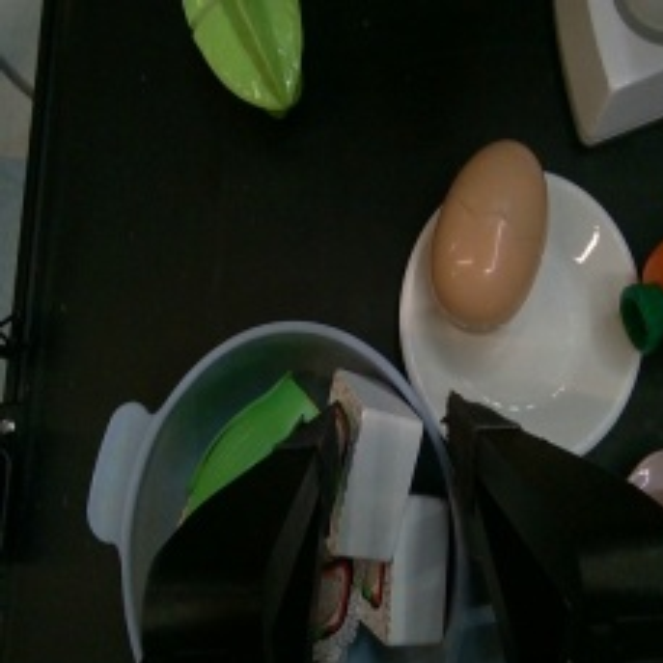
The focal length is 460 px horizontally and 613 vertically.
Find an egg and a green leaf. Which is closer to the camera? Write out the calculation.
Egg: pixel (487, 235), depth ≈ 16.5 cm
Green leaf: pixel (250, 56), depth ≈ 20.4 cm
Comparison: 16.5 < 20.4
Answer: egg
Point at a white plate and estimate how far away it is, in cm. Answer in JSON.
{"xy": [577, 392], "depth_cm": 18.6}
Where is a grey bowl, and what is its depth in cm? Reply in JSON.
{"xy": [140, 490], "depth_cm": 16.1}
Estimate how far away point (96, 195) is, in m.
0.244
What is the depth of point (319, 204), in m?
0.221
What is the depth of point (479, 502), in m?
0.123
